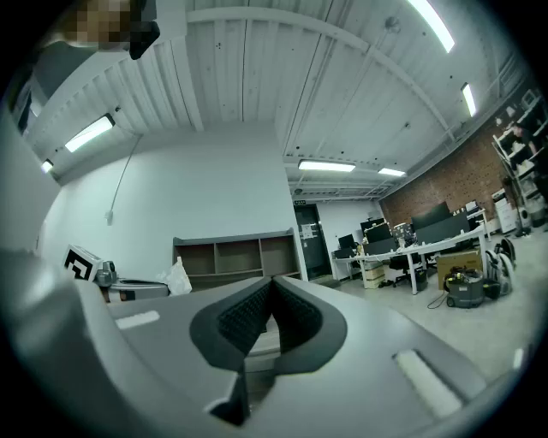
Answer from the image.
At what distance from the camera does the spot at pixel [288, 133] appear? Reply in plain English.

It's roughly 189.7 cm from the lens.

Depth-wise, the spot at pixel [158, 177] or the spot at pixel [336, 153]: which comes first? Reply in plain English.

The spot at pixel [158, 177] is in front.

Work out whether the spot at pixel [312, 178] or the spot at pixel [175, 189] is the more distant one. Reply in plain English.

The more distant is the spot at pixel [312, 178].

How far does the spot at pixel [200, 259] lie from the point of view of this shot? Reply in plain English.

About 87.4 cm from the camera.

